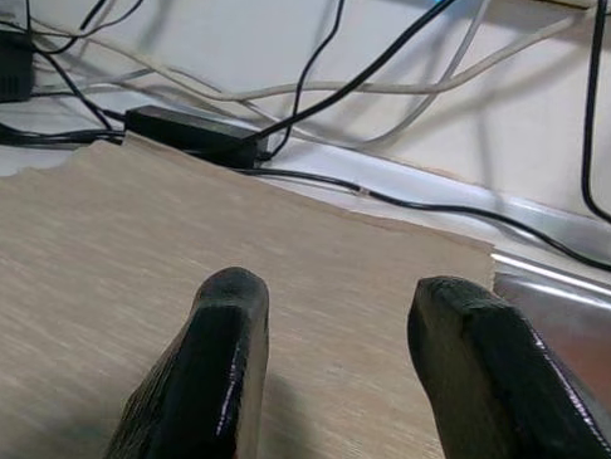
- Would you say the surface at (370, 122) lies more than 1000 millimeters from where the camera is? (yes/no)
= No.
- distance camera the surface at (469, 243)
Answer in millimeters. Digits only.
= 403
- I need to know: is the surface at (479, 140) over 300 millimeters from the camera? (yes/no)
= Yes.
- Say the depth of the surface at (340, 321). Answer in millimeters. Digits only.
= 258
